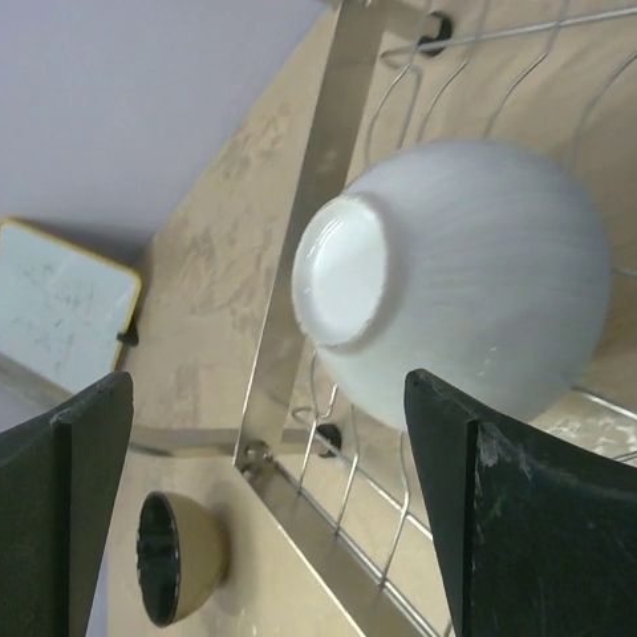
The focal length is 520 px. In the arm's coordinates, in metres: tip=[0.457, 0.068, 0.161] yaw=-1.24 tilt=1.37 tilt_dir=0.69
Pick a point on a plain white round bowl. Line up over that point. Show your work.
Plain white round bowl: at (458, 264)
Going straight down, the gripper lands at: (567, 406)
Offset right in the image ≈ 0.032 m (measured in the arm's xy plane; from this camera angle, the point appears left of the landing spot)
Offset up in the image ≈ 0.034 m
Image right, in the arm's axes = (cos(yaw), sin(yaw)) = (cos(-1.24), sin(-1.24)) = (0.325, -0.946)
Image up, in the arm's axes = (-sin(yaw), cos(yaw)) = (0.946, 0.325)
Move = offset right × image right + offset up × image up = 0.032 × (0.325, -0.946) + 0.034 × (0.946, 0.325) = (0.043, -0.019) m
Goal = tip + move = (0.457, 0.068) + (0.043, -0.019) = (0.500, 0.049) m
Distance to move = √(0.043² + (-0.019)²) = 0.047 m
Already lined up (within 0.02 m)? 0.047 ≥ 0.02, so no
